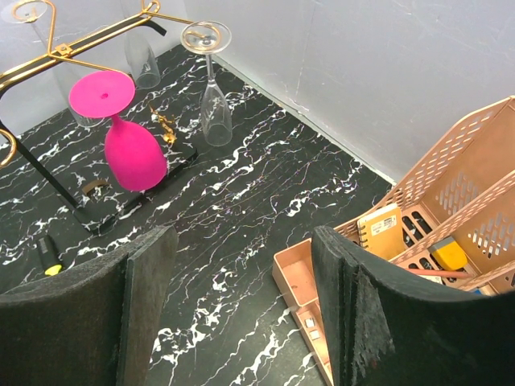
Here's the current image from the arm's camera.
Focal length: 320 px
- how far r the fingers from the notebook at pixel column 380, row 228
In centimetres, please.
- 42 centimetres
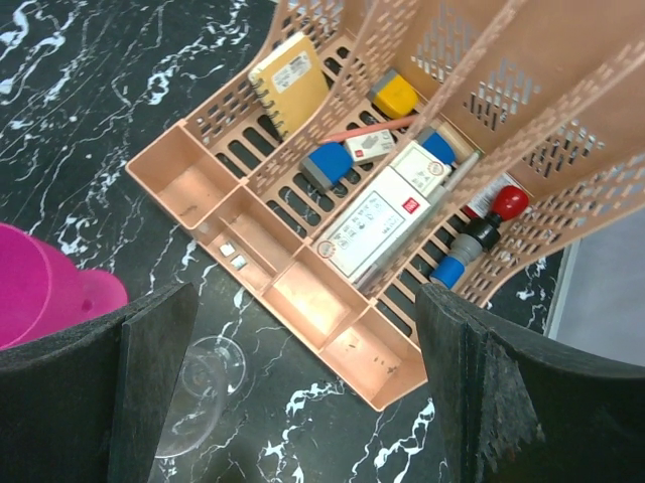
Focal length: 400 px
- how far r the fingers from the yellow highlighter
In centimetres, please.
- 39 centimetres
